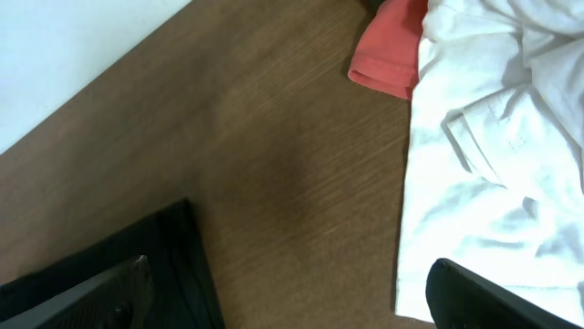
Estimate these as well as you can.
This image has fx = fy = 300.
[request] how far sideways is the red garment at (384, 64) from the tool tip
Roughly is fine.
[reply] 65 mm right.
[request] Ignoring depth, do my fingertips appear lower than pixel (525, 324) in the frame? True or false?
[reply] False.
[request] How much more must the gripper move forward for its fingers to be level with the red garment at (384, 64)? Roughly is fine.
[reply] 142 mm.
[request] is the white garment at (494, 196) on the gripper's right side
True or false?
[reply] True.
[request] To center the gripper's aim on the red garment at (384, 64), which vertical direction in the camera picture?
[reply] Up.
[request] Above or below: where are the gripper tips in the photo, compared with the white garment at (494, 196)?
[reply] Below.
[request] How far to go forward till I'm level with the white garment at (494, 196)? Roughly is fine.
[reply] 77 mm.
